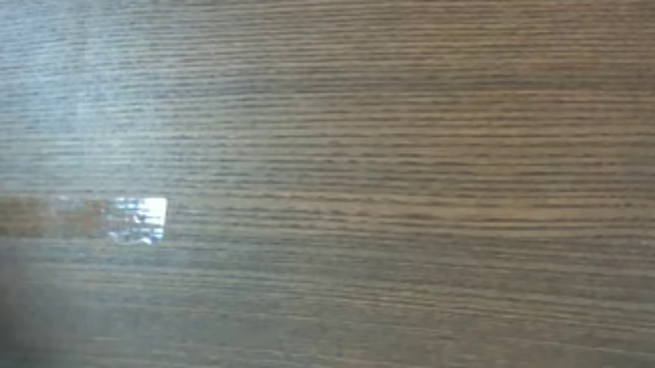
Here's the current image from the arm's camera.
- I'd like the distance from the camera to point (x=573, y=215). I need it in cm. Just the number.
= 22.7
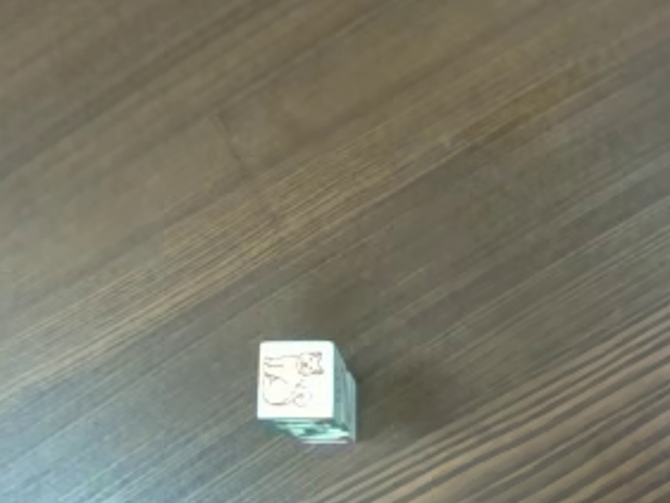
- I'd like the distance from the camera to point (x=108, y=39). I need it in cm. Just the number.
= 49.0
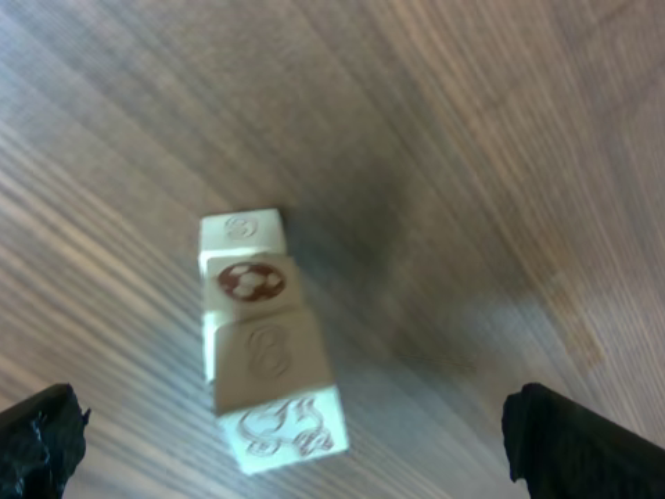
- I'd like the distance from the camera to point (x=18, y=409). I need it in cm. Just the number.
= 7.5
